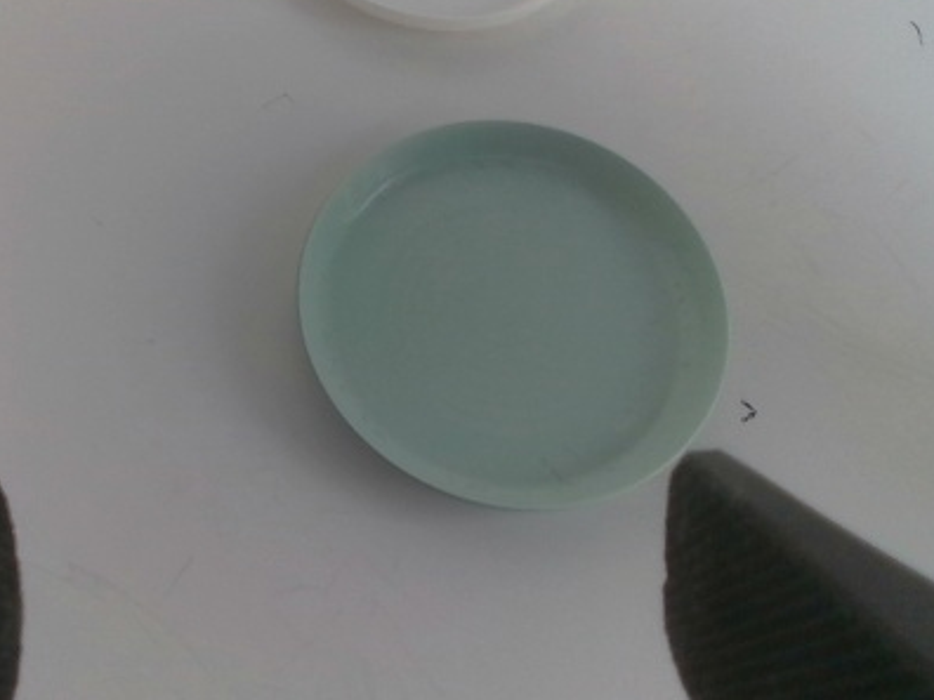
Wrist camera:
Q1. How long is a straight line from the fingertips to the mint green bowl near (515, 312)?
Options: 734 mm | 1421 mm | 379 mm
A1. 379 mm

